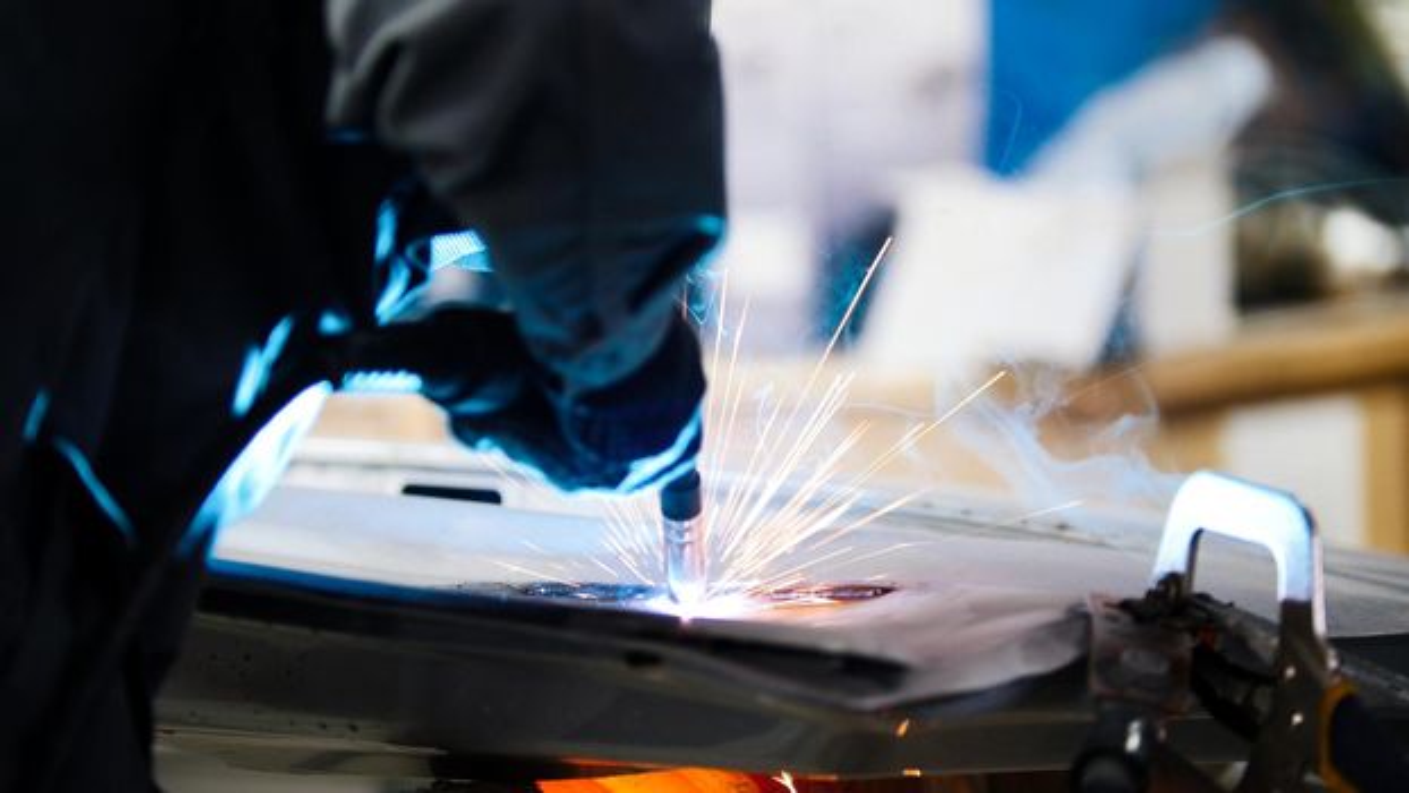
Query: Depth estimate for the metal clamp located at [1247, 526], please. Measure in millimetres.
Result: About 987 millimetres
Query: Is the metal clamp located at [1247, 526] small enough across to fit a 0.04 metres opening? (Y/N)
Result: N
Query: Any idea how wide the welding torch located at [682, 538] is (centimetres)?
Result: About 2.3 centimetres
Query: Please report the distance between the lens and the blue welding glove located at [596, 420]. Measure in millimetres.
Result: About 980 millimetres
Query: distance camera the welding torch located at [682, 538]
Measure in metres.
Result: About 1.132 metres
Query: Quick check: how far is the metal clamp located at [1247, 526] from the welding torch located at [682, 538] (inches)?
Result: About 12.3 inches
